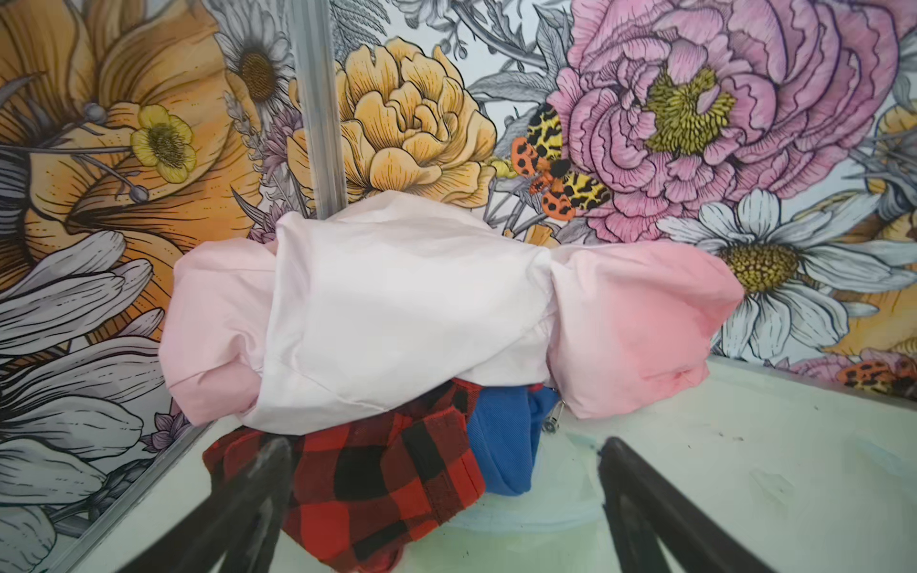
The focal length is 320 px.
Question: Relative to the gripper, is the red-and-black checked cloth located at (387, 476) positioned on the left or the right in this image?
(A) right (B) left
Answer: B

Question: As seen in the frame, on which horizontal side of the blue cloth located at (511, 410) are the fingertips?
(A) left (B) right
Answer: A

